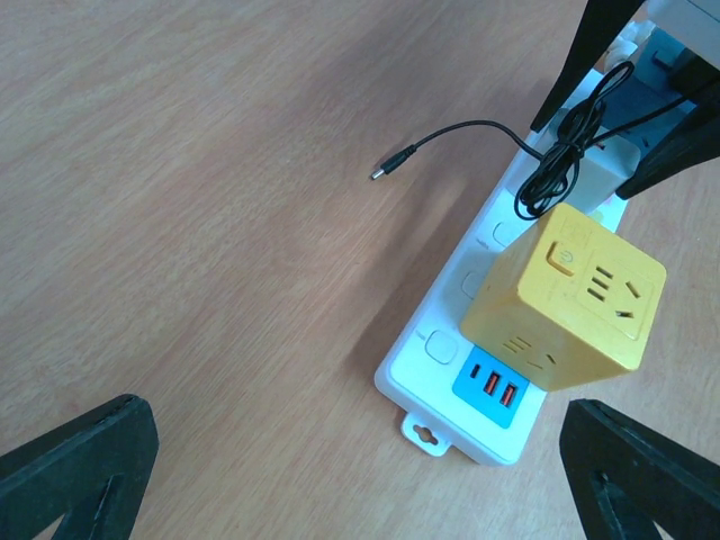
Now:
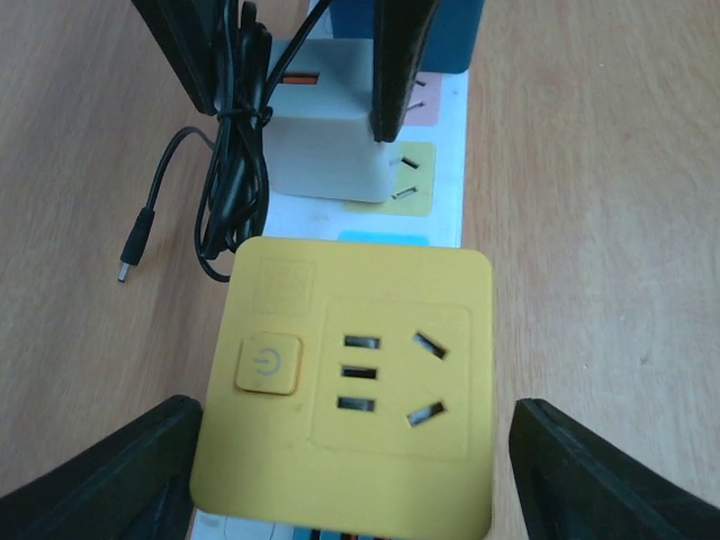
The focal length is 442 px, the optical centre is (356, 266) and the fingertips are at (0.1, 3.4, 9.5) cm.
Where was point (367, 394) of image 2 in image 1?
[601, 293]
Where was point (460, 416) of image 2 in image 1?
[637, 322]
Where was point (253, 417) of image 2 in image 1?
[552, 275]
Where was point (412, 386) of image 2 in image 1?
[621, 301]
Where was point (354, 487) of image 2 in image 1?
[586, 324]
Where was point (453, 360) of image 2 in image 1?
[641, 300]
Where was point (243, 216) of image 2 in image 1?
[550, 194]
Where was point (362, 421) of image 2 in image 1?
[597, 302]
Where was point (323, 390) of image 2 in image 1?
[583, 281]
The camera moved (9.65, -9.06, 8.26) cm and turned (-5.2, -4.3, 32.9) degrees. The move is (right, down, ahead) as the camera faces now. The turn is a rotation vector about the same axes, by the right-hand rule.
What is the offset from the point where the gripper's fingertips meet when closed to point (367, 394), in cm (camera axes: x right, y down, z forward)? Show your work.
In image 1: (601, 293)
Lens distortion: small
Without the rotation = (601, 293) rotated by (5.2, 4.3, -32.9) degrees = (610, 100)
Parallax in y = 100 − 394 = -294 px
Pixels from centre = 100 − 266 = -166 px
Depth = (focal length × move down − pixels from centre × move ahead) / parallax = (442 × (-9.06) − (-166) × 8.26) / (-294) = (-4004.52 − (-1371.16)) / (-294) = -2633.36 / (-294) = 9.0 cm
Right of the camera = (x − centre x) × depth / focal length = (367 − 356) × 9.0 / 442 = 0.2 cm
Down from the camera = (y − centre y) × depth / focal length = (394 − 266) × 9.0 / 442 = 2.6 cm
From the fingertips = (right, down, depth) − fingertips = (0.2, 2.6, 9.0) − (0.1, 3.4, 9.5) = (0.1, -0.8, -0.5) cm
Between the fingers? yes
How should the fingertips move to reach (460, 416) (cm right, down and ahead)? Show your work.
In image 1: (637, 322)
Lens distortion: small
Without the rotation = (637, 322) rotated by (5.2, 4.3, -32.9) degrees = (660, 105)
Parallax in y = 105 − 416 = -311 px
Pixels from centre = 105 − 266 = -161 px
Depth = (focal length × move down − pixels from centre × move ahead) / parallax = (442 × (-9.06) − (-161) × 8.26) / (-311) = (-4004.52 − (-1329.86)) / (-311) = -2674.66 / (-311) = 8.6 cm
Right of the camera = (x − centre x) × depth / focal length = (460 − 356) × 8.6 / 442 = 2.0 cm
Down from the camera = (y − centre y) × depth / focal length = (416 − 266) × 8.6 / 442 = 2.9 cm
From the fingertips = (right, down, depth) − fingertips = (2.0, 2.9, 8.6) − (0.1, 3.4, 9.5) = (1.9, -0.5, -0.9) cm
Between the fingers? yes
